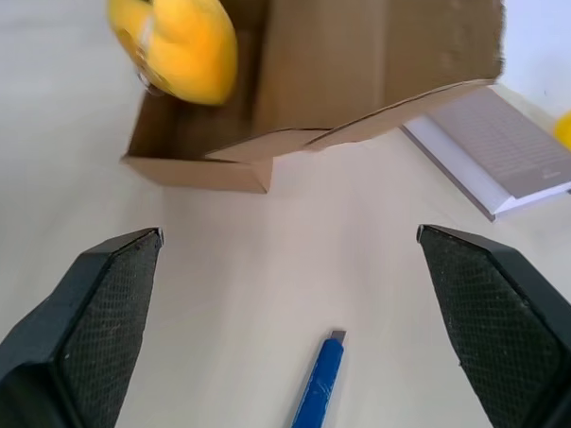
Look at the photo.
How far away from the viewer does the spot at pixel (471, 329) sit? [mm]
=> About 79 mm.
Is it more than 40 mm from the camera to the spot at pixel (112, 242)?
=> Yes.
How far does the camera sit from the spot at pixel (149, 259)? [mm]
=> About 96 mm.
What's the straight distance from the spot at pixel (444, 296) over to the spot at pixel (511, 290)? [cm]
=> About 2.5 cm.
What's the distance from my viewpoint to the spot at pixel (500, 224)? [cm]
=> About 34.1 cm.
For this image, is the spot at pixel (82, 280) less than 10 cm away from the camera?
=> Yes.
